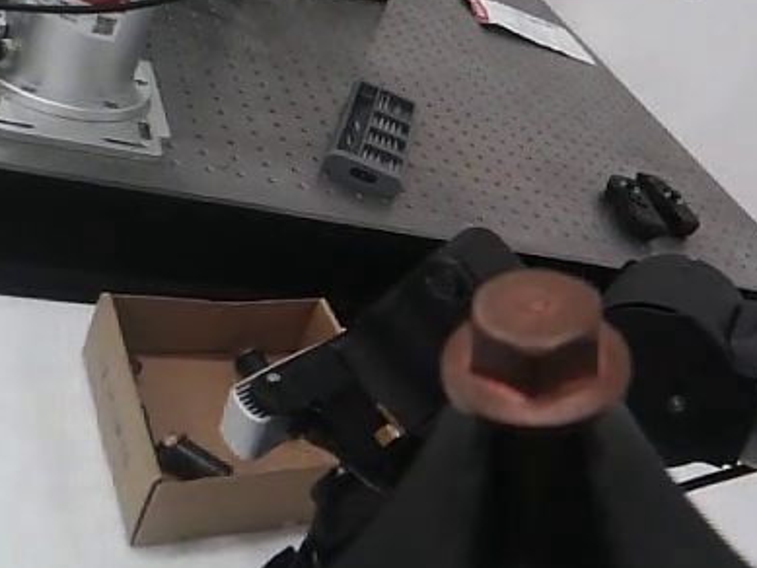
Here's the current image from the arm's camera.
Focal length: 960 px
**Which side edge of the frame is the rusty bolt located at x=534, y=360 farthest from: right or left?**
left

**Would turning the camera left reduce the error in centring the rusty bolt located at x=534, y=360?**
no

